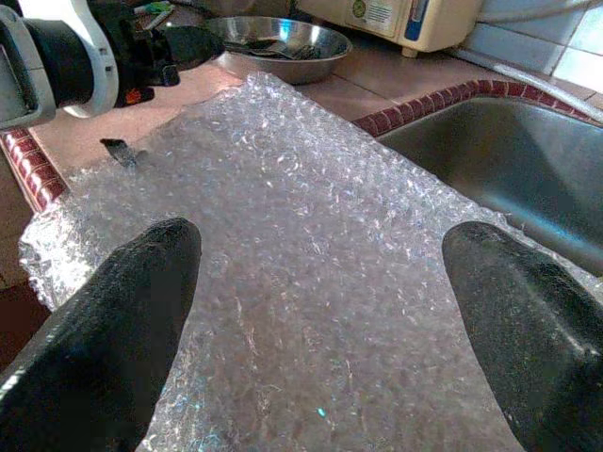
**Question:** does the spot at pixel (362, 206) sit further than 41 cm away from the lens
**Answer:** no

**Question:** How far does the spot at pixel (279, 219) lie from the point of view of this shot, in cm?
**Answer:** It's roughly 17.6 cm from the lens.

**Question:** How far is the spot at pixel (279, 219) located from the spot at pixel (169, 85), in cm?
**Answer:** Around 13.7 cm, point to point.

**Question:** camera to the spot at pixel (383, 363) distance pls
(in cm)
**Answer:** The camera is 12.8 cm from the spot at pixel (383, 363).

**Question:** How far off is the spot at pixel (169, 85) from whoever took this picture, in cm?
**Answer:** Somewhere near 24.8 cm.

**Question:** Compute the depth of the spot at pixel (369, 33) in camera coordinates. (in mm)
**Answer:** 502 mm, roughly.

